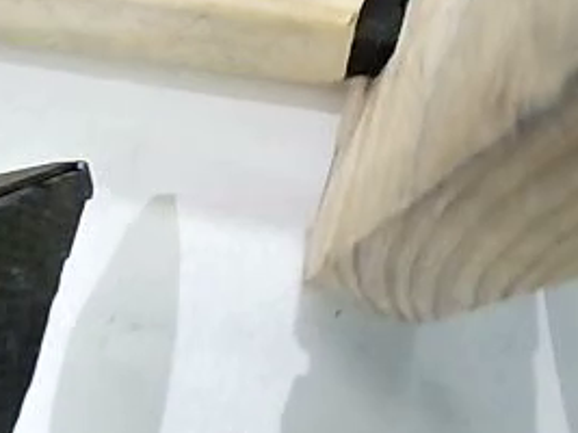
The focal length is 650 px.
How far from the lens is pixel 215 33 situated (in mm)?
118

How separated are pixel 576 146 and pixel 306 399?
8.0 cm

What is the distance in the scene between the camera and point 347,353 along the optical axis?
126 millimetres

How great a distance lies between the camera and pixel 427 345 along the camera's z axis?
0.128 metres

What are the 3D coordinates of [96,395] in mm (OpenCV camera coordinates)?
(-32, 30, 118)

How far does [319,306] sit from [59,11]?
0.237 feet

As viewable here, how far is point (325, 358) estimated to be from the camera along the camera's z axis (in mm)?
125

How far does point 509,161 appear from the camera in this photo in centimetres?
6.3

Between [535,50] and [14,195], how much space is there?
63mm

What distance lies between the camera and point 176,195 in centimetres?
13.0

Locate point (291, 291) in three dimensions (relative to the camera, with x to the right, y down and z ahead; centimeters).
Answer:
(0.1, 1.4, 12.8)

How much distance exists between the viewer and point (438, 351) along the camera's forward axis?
12.8 centimetres

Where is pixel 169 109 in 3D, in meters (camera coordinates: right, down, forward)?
(-0.024, -0.022, 0.134)

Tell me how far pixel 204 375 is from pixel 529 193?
0.074 m

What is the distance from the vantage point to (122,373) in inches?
4.76

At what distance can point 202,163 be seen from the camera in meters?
0.131

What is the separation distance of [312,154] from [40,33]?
5.7cm
